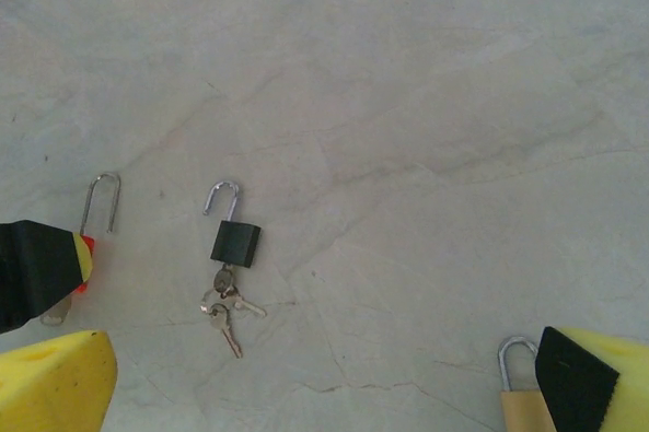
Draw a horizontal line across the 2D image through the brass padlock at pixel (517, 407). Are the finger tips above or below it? Above
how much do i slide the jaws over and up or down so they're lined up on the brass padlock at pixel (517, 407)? Right 87 mm, down 100 mm
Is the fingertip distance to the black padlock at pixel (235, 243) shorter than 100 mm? No
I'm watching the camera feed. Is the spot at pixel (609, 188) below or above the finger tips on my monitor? Above
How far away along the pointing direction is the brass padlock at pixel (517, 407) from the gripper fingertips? About 61 mm
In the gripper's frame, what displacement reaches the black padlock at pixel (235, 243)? Left 57 mm, down 85 mm, forward 172 mm
